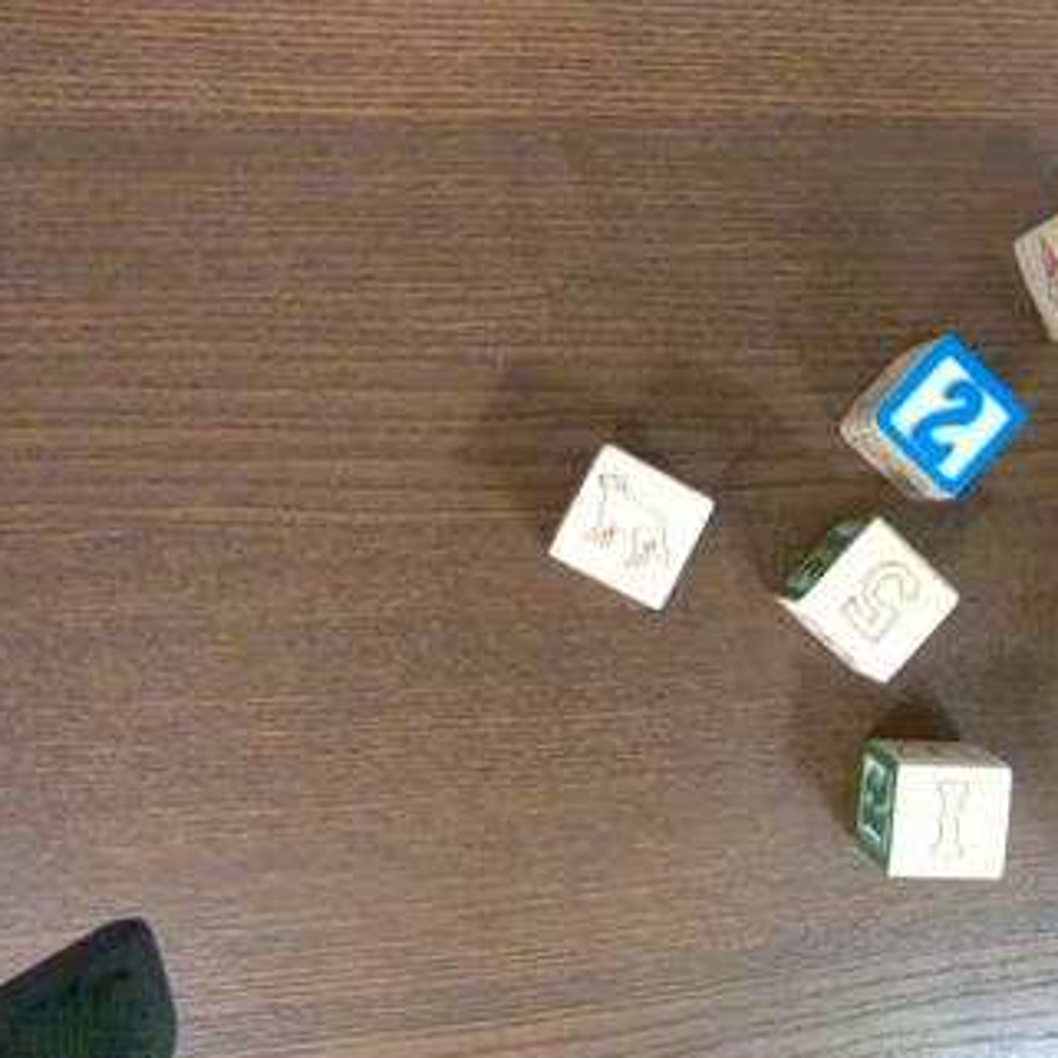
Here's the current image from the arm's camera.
Confirm or deny: the pale cube at (637, 515) is wider than 2 centimeters.
A) No B) Yes
B)

